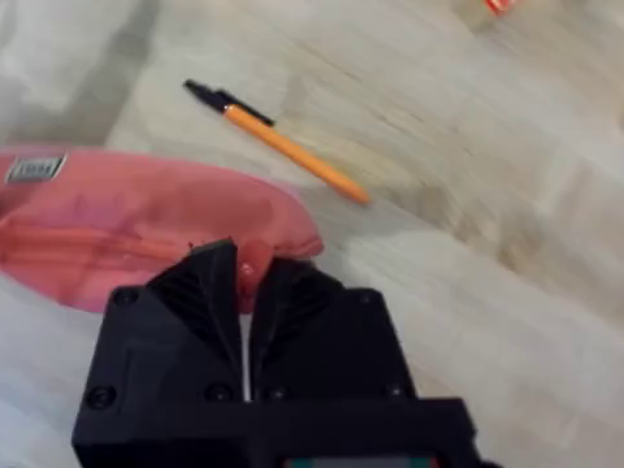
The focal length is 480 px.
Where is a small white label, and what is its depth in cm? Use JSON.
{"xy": [37, 169], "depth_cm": 26.7}
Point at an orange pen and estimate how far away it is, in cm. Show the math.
Location: (219, 99)
Edge pixels: (189, 81), (368, 196)
Span in the image = √((368 - 189)² + (196 - 81)²) = 213 px
Real span ≈ 14.3 cm
Depth = focal length · real span / span in the image = 480 · 14.3 / 213 = 32.2 cm
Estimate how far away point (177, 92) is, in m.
0.325
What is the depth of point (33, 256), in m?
0.239
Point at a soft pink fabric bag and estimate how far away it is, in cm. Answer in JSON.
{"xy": [91, 219], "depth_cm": 24.0}
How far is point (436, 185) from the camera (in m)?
0.329
